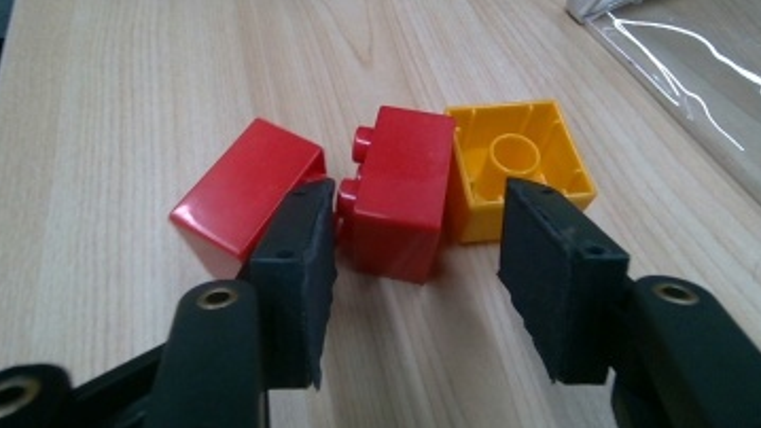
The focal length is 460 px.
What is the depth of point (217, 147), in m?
0.144
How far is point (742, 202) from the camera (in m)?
0.137
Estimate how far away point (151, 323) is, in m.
0.115
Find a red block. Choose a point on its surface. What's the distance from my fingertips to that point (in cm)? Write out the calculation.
Where the fingertips would meet: at (417, 209), depth: about 11.2 cm
Red block: at (393, 198), depth: about 8.5 cm
Ahead = object depth - fingertip depth = 8.5 - 11.2 = -2.7 cm
Right of the fingertips: about -0.7 cm
Down from the fingertips: about -0.4 cm
Total distance = sqrt(ahead^2 + right^2 + down^2) = sqrt((-2.7)^2 + (-0.7)^2 + (-0.4)^2) = 2.8 cm
